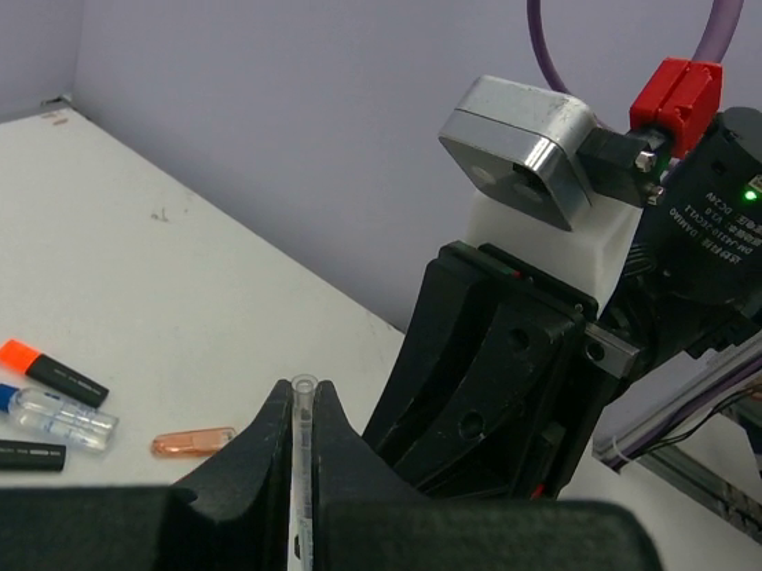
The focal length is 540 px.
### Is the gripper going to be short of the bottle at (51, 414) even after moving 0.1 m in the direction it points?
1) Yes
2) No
1)

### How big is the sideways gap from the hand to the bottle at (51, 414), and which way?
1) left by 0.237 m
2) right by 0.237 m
1)

